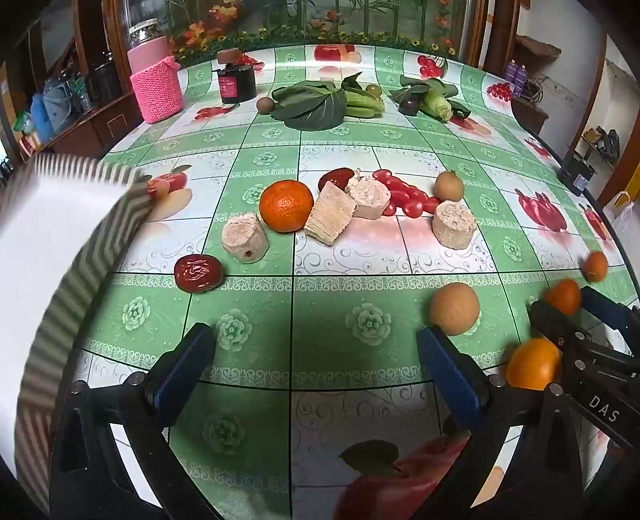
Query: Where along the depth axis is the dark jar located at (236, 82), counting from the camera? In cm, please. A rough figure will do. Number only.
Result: 28
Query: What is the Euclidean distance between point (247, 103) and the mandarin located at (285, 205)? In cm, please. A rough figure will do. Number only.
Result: 28
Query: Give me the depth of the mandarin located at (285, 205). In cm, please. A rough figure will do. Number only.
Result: 13
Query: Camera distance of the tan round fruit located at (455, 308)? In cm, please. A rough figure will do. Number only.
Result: 10
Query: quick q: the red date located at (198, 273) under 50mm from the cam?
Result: No.
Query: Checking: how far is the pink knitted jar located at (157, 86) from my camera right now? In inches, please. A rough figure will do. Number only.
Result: 10
